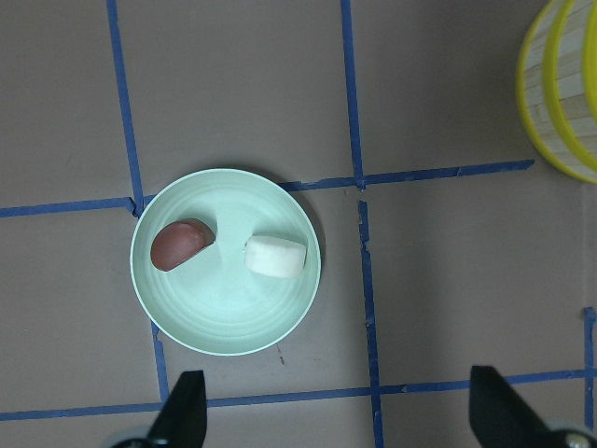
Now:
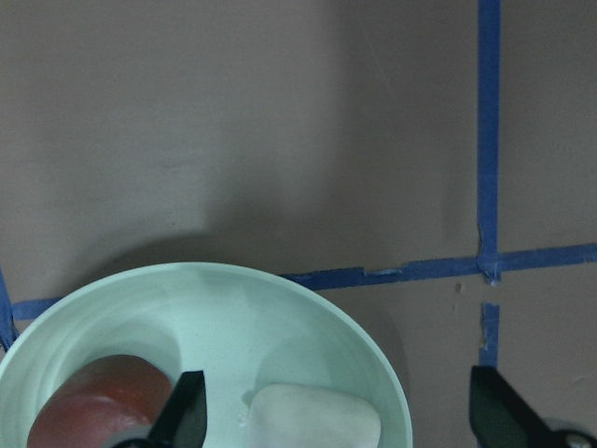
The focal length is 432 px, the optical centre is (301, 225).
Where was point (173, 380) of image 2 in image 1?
[214, 232]
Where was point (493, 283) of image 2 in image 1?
[362, 190]
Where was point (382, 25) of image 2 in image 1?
[304, 75]
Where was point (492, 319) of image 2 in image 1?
[363, 209]
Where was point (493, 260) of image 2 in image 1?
[361, 179]
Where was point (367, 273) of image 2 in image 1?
[302, 183]
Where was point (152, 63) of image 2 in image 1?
[210, 92]
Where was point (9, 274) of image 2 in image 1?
[144, 182]
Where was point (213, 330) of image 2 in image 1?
[232, 209]
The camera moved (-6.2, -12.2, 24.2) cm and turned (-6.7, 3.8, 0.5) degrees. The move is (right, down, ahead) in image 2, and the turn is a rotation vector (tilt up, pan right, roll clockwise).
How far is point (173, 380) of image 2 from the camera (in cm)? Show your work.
In image 1: (214, 232)
Lens distortion: small
Corrected for the turn = (214, 232) rotated by (6.7, -3.8, -0.5) degrees = (183, 182)
Disparity in y = 182 − 380 = -198 px
Pixels from centre = 182 − 225 = -43 px
Depth = (focal length × move down − pixels from centre × move ahead) / disparity = (432 × (-12.2) − (-43) × 24.2) / (-198) = (-5270.4 − (-1040.6)) / (-198) = -4229.8 / (-198) = 21.4 cm
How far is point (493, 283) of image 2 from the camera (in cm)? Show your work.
In image 1: (362, 190)
Lens distortion: small
Corrected for the turn = (362, 190) rotated by (6.7, -3.8, -0.5) degrees = (333, 138)
Disparity in x = 333 − 493 = -160 px
Pixels from centre = 333 − 301 = 32 px
Depth = (focal length × move right − pixels from centre × move ahead) / disparity = (432 × (-6.2) − 32 × 24.2) / (-160) = (-2678.4 − 774.4) / (-160) = -3452.8 / (-160) = 21.6 cm
